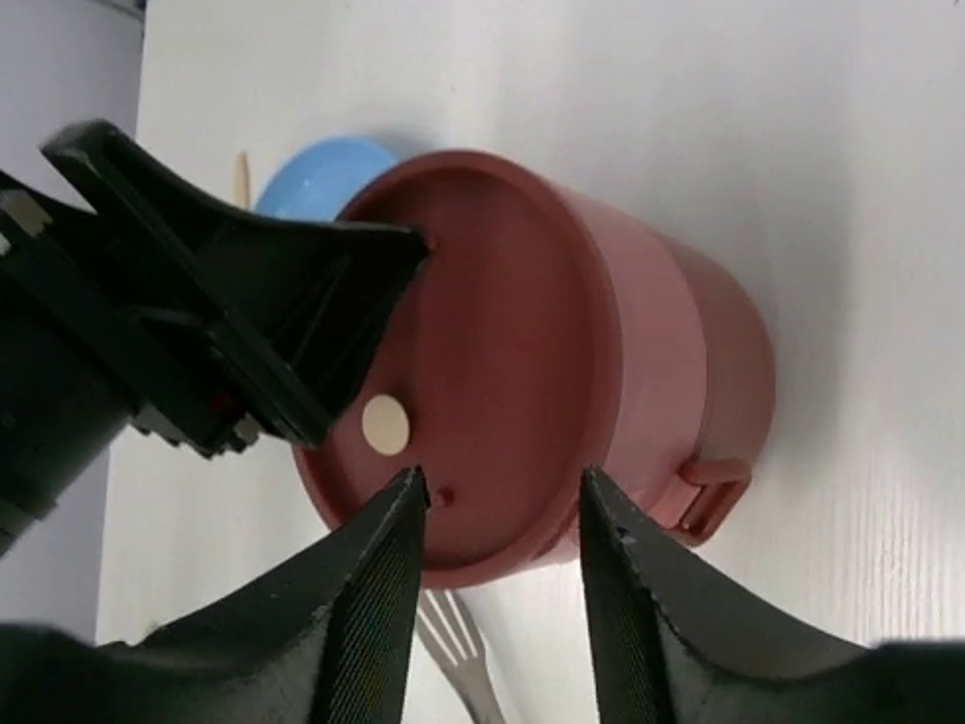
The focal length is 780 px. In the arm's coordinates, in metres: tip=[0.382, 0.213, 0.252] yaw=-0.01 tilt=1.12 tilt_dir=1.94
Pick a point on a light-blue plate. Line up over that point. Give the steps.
Light-blue plate: pixel (316, 182)
Going straight down, the gripper lands at: (826, 473)
Error right in the image ≈ -0.326 m
Error up in the image ≈ 0.197 m
Image right, in the arm's axes = (cos(yaw), sin(yaw)) = (cos(-0.01), sin(-0.01)) = (1.000, -0.010)
Image up, in the arm's axes = (-sin(yaw), cos(yaw)) = (0.010, 1.000)
Move = error right * image right + error up * image up = -0.326 * (1.000, -0.010) + 0.197 * (0.010, 1.000) = (-0.324, 0.200) m
New position = tip + move = (0.382, 0.213) + (-0.324, 0.200) = (0.058, 0.413) m
Distance to move = sqrt((-0.324)^2 + 0.200^2) = 0.381 m
Lined up before moving (within 0.02 m)? 0.381 >= 0.02, so no
